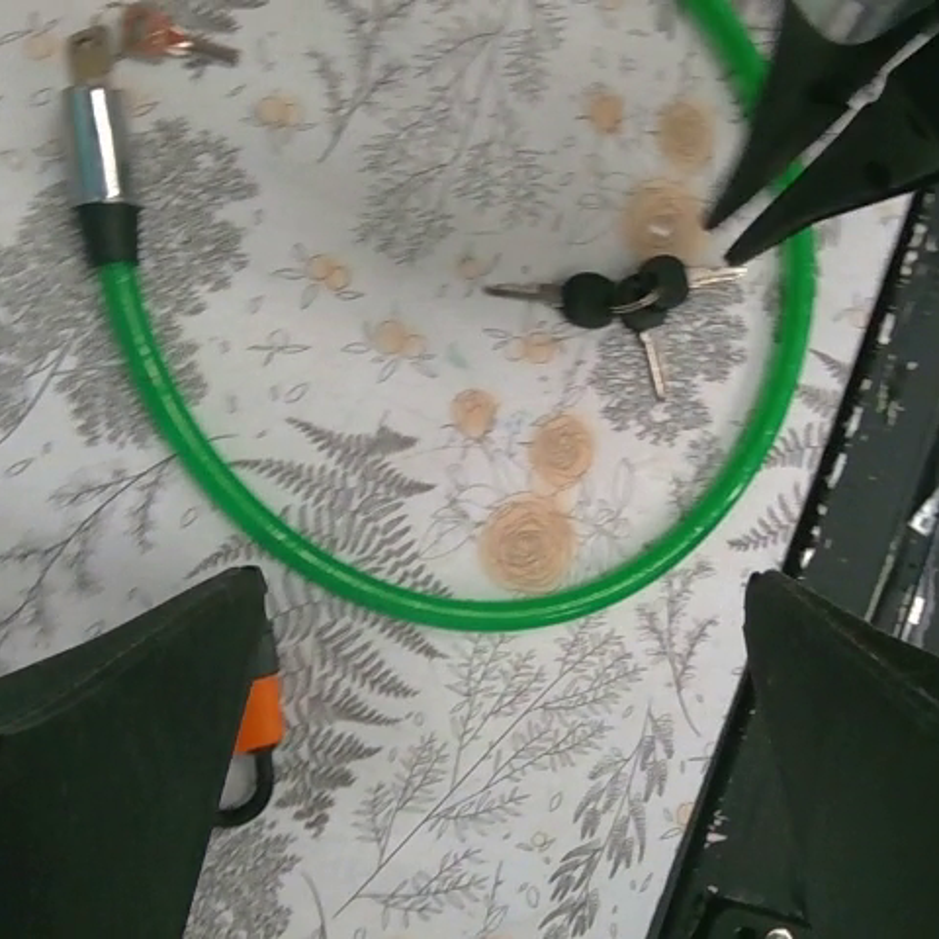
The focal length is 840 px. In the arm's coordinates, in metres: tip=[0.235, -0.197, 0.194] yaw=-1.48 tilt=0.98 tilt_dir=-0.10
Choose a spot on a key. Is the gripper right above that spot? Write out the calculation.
Key: at (180, 47)
Where the gripper would land: (381, 561)
Error right in the picture ≈ -0.077 m
Error up in the picture ≈ 0.188 m
Picture right, in the arm's axes = (cos(yaw), sin(yaw)) = (cos(-1.48), sin(-1.48)) = (0.091, -0.996)
Picture up, in the arm's axes = (-sin(yaw), cos(yaw)) = (0.996, 0.091)
Move = error right × picture right + error up × picture up = -0.077 × (0.091, -0.996) + 0.188 × (0.996, 0.091) = (0.180, 0.094) m
New position = tip + move = (0.235, -0.197) + (0.180, 0.094) = (0.415, -0.103) m
Distance to move = √(0.180² + 0.094²) = 0.203 m
Lined up (within 0.02 m)? 0.203 ≥ 0.02, so no
